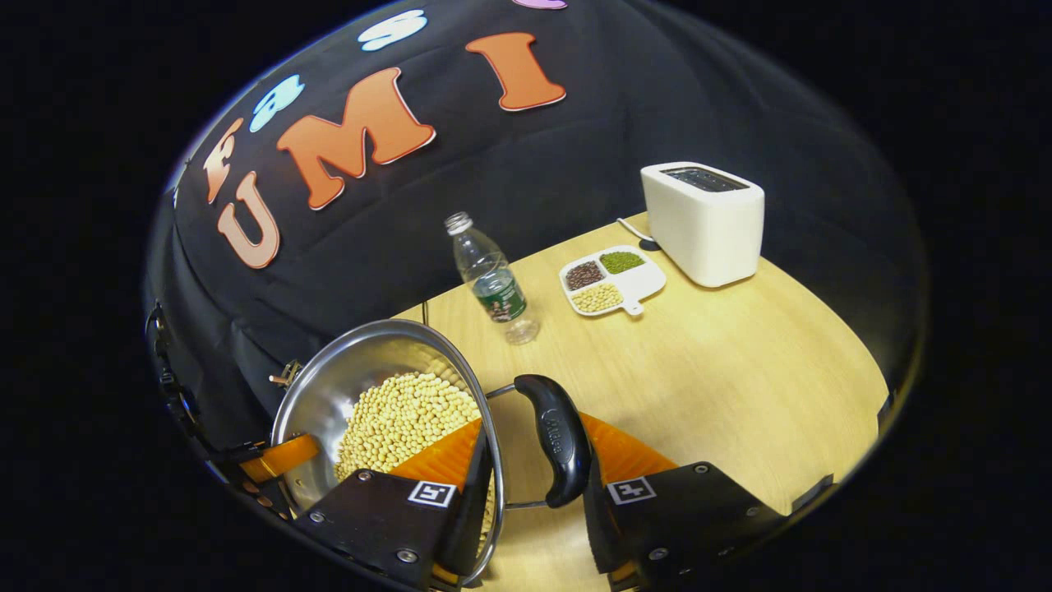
Q: When swapping the white appliance near (x=703, y=202) and the bottle near (x=483, y=270), which object travels toward the left of the frame: the bottle near (x=483, y=270) or the white appliance near (x=703, y=202)?
A: the white appliance
Q: Panning a tight window horizontally from the bottle near (x=483, y=270) toward the white appliance near (x=703, y=202): is that a pan to the left or right?
A: right
